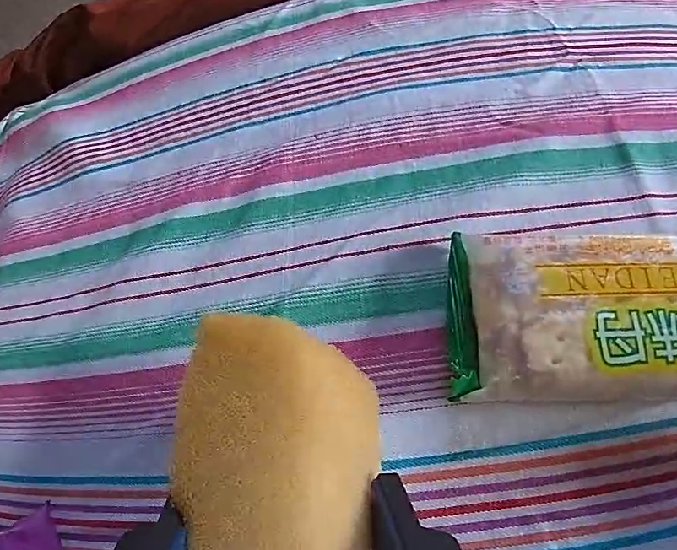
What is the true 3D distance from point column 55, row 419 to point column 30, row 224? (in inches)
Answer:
4.5 in
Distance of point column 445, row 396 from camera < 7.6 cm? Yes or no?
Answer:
no
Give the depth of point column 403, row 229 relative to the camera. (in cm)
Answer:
17.7 cm
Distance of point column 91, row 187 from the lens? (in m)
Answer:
0.232 m
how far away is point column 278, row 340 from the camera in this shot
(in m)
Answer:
0.104 m
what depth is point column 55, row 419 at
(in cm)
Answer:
17.0 cm
